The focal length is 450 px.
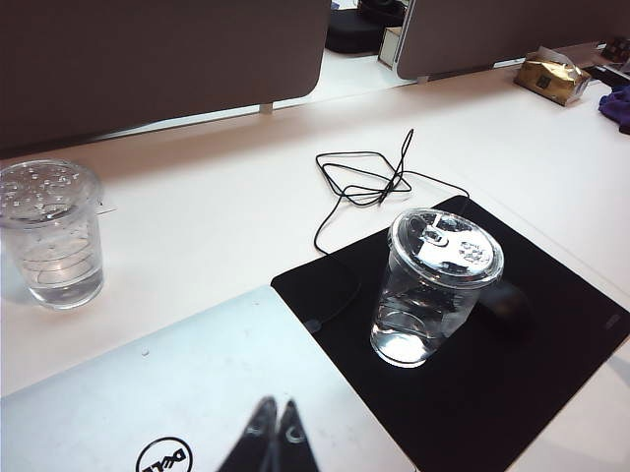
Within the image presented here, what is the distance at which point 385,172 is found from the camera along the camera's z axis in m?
0.715

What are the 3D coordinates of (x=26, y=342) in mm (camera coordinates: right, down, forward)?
(-272, 97, 410)

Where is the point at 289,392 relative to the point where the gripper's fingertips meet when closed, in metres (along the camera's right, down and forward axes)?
(-0.020, 0.100, 0.300)

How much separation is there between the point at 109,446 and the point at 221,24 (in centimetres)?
53.8

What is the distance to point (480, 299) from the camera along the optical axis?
50.7 centimetres

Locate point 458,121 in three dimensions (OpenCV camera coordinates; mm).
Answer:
(268, -231, 891)

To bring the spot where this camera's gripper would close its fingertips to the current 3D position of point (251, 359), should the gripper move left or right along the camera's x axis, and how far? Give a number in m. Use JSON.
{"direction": "left", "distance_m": 0.057}

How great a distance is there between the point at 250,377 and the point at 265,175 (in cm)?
33.7

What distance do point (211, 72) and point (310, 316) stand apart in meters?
0.409

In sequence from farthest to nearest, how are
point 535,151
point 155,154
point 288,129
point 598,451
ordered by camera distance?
point 535,151, point 288,129, point 155,154, point 598,451

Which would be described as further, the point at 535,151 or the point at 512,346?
the point at 535,151

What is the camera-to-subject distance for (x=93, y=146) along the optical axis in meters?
0.644

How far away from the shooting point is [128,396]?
36.9 cm

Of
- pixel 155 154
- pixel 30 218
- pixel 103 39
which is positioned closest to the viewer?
pixel 30 218

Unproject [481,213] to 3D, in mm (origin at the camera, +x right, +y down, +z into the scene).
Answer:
(236, -35, 668)

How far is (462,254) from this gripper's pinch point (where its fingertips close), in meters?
0.294

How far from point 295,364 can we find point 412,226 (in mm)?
168

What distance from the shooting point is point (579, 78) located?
1.001 metres

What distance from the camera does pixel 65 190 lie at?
1.270 feet

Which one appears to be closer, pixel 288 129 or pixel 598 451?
pixel 598 451

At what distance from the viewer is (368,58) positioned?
3.497 ft

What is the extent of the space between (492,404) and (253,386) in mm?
230

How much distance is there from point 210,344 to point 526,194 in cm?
56.5

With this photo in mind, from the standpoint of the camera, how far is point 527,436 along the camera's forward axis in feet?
1.365

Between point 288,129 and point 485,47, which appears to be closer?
point 288,129

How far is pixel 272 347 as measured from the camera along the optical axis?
42.5 centimetres

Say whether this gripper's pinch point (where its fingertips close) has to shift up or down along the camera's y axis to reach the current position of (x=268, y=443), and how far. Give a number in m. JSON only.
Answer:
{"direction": "down", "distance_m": 0.127}
